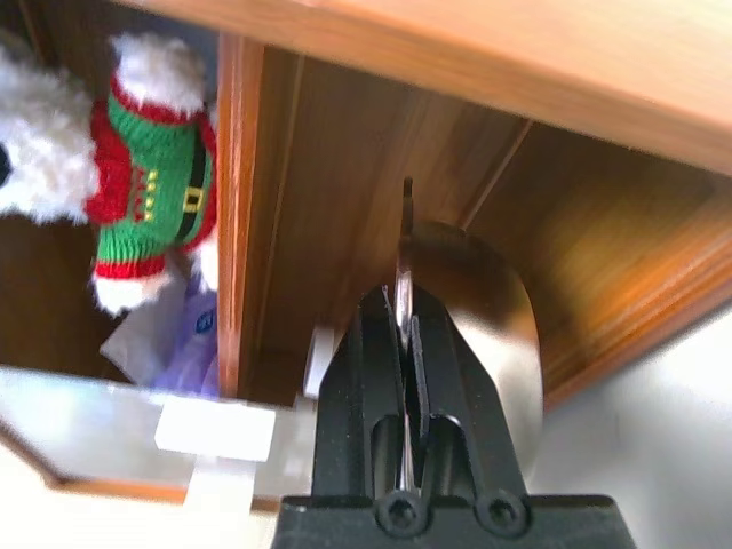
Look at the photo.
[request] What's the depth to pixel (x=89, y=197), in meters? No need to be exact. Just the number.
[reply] 0.19
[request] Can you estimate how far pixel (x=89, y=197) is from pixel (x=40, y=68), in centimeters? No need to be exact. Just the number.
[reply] 6
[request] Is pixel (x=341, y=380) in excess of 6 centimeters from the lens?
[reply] Yes
